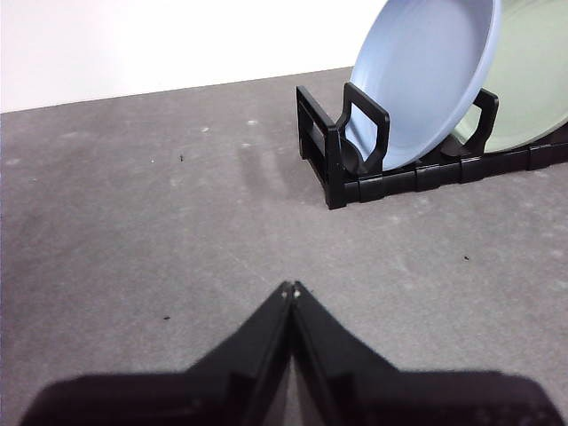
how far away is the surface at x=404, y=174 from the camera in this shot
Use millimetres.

367

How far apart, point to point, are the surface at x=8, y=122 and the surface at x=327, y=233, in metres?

0.570

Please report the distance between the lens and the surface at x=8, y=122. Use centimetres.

62.3

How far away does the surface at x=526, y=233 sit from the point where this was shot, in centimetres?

31.5

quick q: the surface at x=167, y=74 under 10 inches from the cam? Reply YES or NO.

NO

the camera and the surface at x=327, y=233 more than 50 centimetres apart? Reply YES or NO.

NO

